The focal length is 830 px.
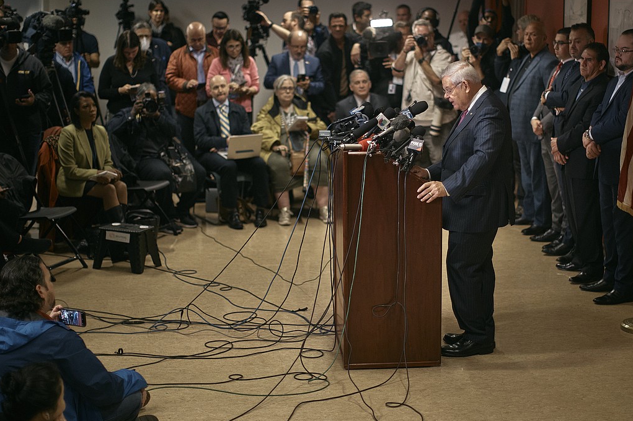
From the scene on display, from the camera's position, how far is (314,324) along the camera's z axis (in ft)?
15.7

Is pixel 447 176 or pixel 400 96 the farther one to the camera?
pixel 400 96

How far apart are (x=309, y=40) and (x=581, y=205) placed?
4139 millimetres

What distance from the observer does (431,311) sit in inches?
158

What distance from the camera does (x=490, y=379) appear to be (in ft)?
12.9

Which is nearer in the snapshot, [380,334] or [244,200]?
[380,334]

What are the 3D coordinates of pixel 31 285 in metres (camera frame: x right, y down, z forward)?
(-1.02, 0.27, 2.98)

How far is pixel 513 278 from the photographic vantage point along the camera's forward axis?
18.9 feet

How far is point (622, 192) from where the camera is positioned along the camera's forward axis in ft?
15.5

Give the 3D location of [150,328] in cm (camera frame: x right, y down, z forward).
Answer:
(-95, 68, 476)

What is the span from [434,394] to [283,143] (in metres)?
4.39

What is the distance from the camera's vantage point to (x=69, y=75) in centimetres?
736

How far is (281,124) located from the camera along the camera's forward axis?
7784 millimetres

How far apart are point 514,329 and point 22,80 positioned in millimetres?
4362

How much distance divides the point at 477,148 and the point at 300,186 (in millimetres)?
4283

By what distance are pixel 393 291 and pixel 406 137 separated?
2.48 ft

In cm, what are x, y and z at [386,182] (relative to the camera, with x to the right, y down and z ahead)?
(33, -13, 387)

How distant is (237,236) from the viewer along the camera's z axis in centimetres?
717

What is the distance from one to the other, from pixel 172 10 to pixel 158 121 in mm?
3902

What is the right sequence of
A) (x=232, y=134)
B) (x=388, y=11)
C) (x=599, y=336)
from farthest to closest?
1. (x=388, y=11)
2. (x=232, y=134)
3. (x=599, y=336)

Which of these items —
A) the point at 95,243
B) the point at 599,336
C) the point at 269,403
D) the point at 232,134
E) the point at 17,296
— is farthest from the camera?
the point at 232,134

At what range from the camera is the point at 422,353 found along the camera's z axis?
4081 mm

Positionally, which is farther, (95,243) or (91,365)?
(95,243)
